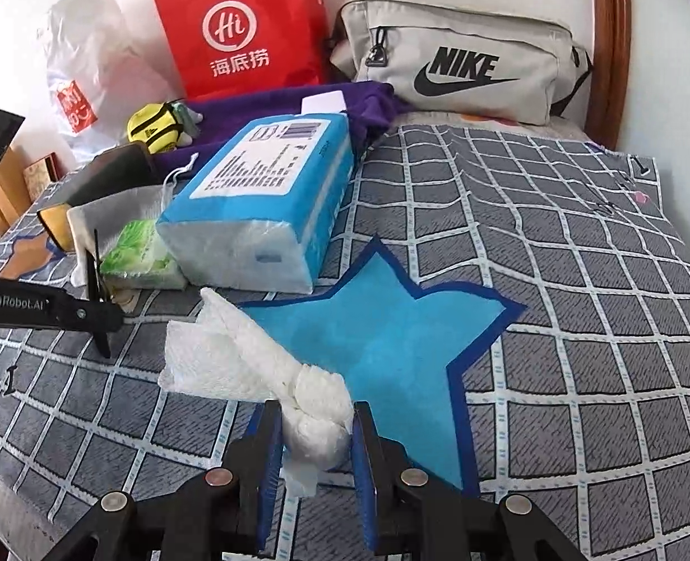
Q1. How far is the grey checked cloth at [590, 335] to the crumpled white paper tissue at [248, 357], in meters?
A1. approx. 0.182 m

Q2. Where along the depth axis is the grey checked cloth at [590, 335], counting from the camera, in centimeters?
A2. approx. 16.1 cm

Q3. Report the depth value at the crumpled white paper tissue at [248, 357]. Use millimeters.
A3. approx. 122 mm

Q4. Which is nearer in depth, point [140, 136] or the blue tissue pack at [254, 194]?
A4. the blue tissue pack at [254, 194]

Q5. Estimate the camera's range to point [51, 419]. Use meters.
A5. approx. 0.147 m

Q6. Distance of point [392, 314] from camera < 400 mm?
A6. yep

